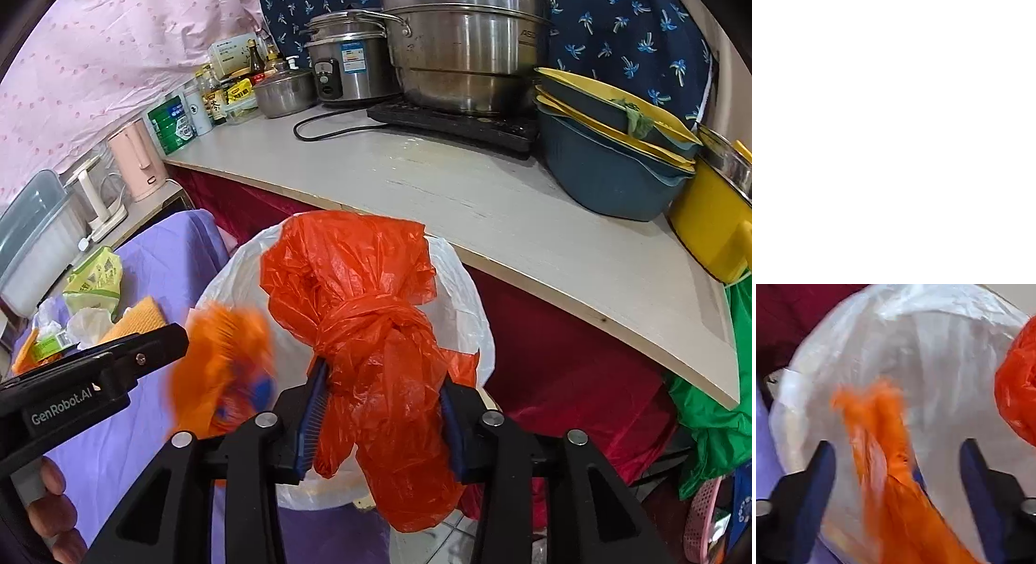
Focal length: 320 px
nearer the camera, pixel (x=1031, y=464) or pixel (x=918, y=306): pixel (x=918, y=306)
the white trash bag near (x=921, y=338) camera depth (millimeters): 296
farther item, pixel (x=784, y=330) vs pixel (x=948, y=365): pixel (x=784, y=330)
line length pixel (x=991, y=491) to the white trash bag near (x=921, y=338) (millimeters): 228
range to pixel (x=991, y=491) (millimeters): 92
sensor-to-pixel (x=819, y=367) distance (millimeters): 216
measured distance pixel (x=918, y=306) to pixel (x=1031, y=464) (millimeters): 192
depth to pixel (x=906, y=387) (millimeters): 366
